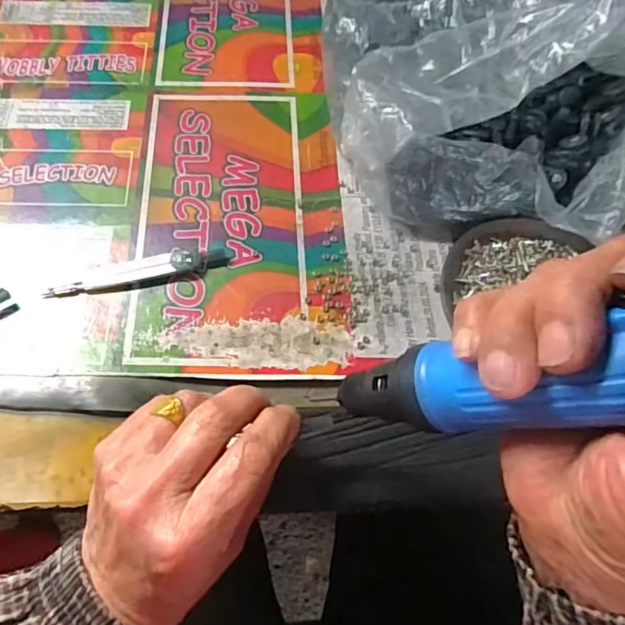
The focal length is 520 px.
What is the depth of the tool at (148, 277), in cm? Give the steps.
Edges: (41, 296), (232, 253)
Physical size parallel to the image plane ≈ 12.2 cm
Size in the image = √((232 − 41)² + (296 − 253)²) = 196 px
Distance from the camera = focal length × physical size ÷ size in the image = 520 × 12.2 ÷ 196 = 32.4 cm
